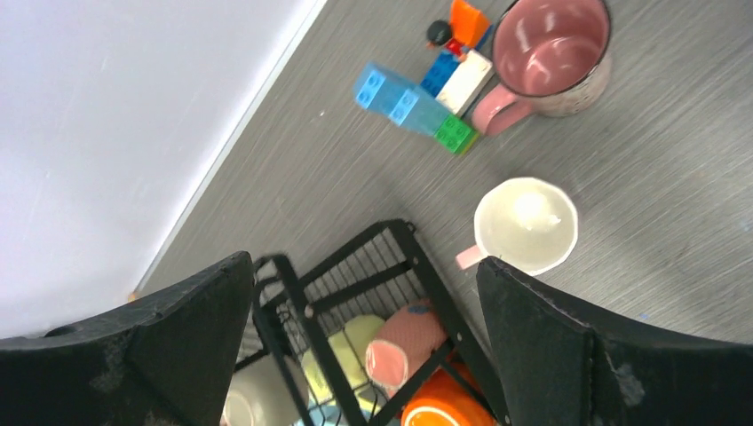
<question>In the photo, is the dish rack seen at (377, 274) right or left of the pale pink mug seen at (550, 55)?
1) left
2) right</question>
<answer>1</answer>
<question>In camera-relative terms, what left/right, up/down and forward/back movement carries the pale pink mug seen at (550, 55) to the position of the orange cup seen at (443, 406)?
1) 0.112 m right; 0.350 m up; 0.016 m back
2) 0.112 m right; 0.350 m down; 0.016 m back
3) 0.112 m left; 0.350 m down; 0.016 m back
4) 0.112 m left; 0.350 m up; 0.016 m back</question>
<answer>3</answer>
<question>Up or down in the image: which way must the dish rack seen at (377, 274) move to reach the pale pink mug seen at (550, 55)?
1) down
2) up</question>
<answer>2</answer>
